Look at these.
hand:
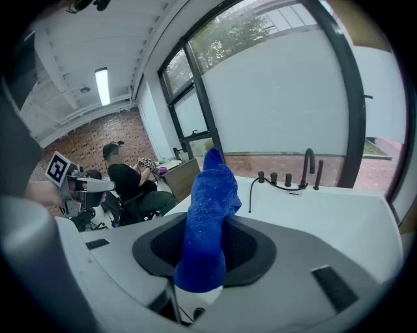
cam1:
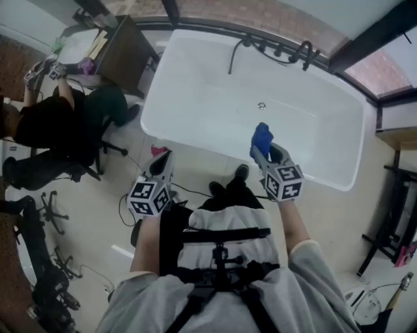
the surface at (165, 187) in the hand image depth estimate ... 1.2 metres
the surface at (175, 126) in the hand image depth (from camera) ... 1.9 metres
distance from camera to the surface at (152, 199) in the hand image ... 1.0 metres
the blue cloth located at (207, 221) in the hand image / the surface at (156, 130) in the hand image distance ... 2.4 metres
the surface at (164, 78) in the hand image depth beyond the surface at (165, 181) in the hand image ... 0.5 metres
